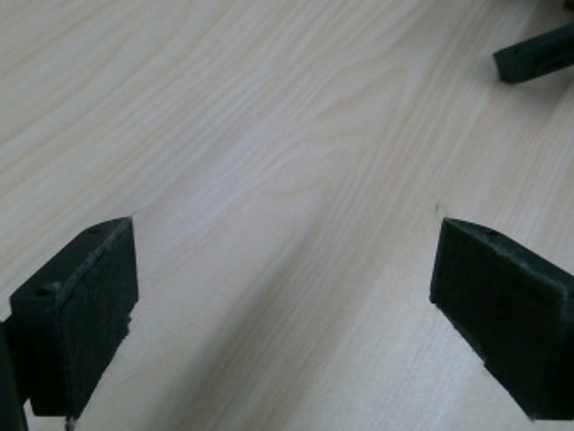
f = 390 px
1. Find the depth of the surface at <356, 237>. A rough figure will do.
approx. 0.18 metres
2. Which is the far one, the surface at <531, 42> or the surface at <259, 333>?
the surface at <531, 42>
3. Where along the depth axis is the surface at <311, 250>, counting from the camera? A rough figure will do.
approx. 0.18 metres
4. How far from the camera would you say the surface at <318, 58> is? A rough figure will do.
approx. 0.23 metres
5. How much distance lies between the surface at <531, 42> and the surface at <356, 237>, point to point? A rough figure will do.
approx. 0.15 metres
6. Depth of the surface at <264, 223> from the viewer? A rough figure will do.
approx. 0.18 metres
7. What's the distance from my viewpoint to the surface at <235, 96>? A rough figure will do.
approx. 0.21 metres
